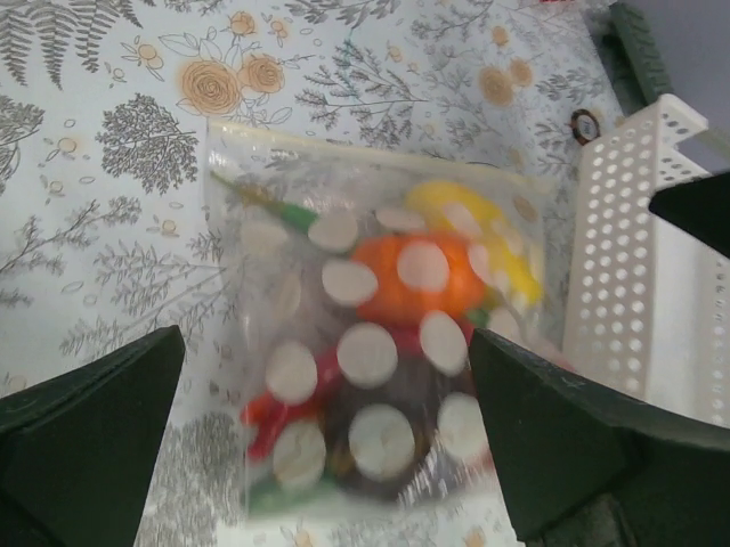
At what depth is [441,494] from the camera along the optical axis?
227mm

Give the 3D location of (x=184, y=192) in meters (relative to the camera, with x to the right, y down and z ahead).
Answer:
(-0.113, -0.051, 0.299)

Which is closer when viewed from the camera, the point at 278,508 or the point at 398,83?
the point at 278,508

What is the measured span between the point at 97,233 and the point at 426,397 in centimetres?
20.3

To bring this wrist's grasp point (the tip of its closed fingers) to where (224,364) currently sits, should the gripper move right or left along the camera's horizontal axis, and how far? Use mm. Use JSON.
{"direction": "left", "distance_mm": 74}

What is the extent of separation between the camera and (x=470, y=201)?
328 mm

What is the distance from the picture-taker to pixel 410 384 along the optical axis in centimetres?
23.4

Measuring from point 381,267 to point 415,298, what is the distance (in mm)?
30

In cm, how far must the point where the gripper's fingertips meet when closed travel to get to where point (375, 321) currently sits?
10.6

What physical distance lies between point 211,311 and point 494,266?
17.1 centimetres

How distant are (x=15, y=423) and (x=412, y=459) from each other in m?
0.18

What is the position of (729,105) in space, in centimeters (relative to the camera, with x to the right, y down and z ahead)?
(40.3, -18.7, 57.1)

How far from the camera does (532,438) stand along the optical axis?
0.11 meters

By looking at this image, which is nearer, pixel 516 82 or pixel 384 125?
pixel 384 125

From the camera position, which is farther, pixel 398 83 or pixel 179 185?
pixel 398 83

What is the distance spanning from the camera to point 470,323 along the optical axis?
0.26m

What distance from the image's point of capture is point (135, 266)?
10.92 inches

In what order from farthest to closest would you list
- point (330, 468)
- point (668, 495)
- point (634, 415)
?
1. point (330, 468)
2. point (634, 415)
3. point (668, 495)

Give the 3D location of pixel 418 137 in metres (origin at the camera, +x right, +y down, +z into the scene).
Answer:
(0.042, -0.109, 0.398)

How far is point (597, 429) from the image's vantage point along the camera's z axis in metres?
0.08

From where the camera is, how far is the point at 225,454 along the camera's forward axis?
28.5 cm

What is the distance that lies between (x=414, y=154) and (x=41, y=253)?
270 mm

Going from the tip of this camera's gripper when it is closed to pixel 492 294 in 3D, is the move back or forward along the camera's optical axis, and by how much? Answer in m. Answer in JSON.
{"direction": "forward", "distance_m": 0.126}

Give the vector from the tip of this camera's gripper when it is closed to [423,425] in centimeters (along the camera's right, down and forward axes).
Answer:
(3.9, 5.0, 7.8)

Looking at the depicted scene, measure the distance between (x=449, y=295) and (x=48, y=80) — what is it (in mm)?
260

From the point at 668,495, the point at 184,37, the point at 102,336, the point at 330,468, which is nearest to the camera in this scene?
the point at 668,495

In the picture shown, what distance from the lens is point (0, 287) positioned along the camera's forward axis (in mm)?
243
